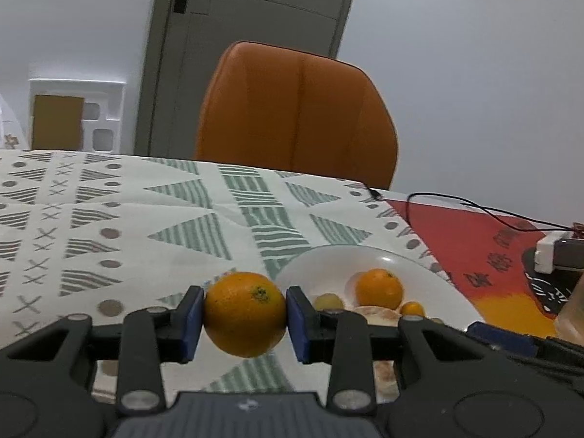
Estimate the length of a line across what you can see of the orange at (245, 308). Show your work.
Real size: about 3.4 cm
Endpoints: (242, 358), (248, 272)
Size in the image = sqrt((248 - 242)^2 + (358 - 272)^2) = 86 px
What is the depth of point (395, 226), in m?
0.431
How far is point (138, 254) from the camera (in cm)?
30.3
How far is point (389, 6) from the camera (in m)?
1.226
